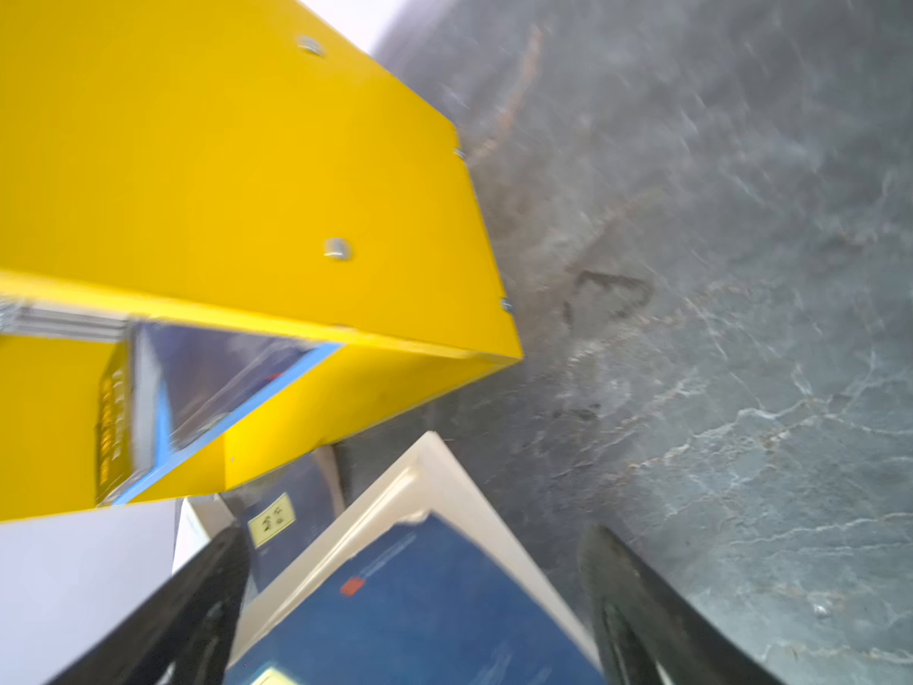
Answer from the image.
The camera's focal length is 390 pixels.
> Turn this photo upside down. Is the gripper then to the left or right of the small yellow label located at (271, 517)?
left
> If the image were rotated by four quarter turns, would the blurred book located at (214, 367) sit on the left or right?
left
> If the two were slid sideways, each keeping its distance from the camera, until they overlapped in the picture, which of the small yellow label located at (271, 517) or the blurred book located at (214, 367) would be partly hidden?
the small yellow label
> If you read the photo like a line of English text, does the small yellow label located at (271, 517) come before or after the middle?
before
